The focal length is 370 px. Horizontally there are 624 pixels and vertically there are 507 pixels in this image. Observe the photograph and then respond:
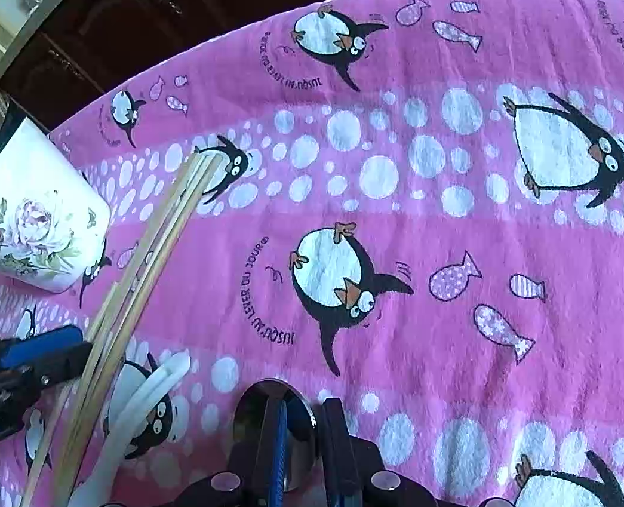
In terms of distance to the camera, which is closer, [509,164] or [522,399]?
[522,399]

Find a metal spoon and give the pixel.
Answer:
(260, 407)

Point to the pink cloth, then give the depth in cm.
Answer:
(472, 227), 13.1 cm

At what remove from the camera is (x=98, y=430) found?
15.3cm

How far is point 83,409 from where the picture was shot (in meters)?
0.165

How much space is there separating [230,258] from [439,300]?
0.325 feet

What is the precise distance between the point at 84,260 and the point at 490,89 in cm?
28.0

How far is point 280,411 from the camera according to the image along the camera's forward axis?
9.7 cm

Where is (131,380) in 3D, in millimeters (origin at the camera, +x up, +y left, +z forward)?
(-61, 91, 161)

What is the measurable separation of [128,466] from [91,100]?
109.0cm

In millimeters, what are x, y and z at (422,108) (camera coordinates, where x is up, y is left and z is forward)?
(70, -51, 159)

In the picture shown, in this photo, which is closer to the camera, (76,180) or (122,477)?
(122,477)

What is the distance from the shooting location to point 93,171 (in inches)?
11.90

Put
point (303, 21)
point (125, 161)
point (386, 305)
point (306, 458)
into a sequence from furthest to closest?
1. point (125, 161)
2. point (303, 21)
3. point (386, 305)
4. point (306, 458)

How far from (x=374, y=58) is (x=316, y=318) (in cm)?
13.3

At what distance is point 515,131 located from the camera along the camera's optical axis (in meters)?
0.134

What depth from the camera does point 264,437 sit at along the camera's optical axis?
86 mm

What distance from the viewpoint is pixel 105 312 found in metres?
0.196

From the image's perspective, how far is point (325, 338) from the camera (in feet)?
0.434
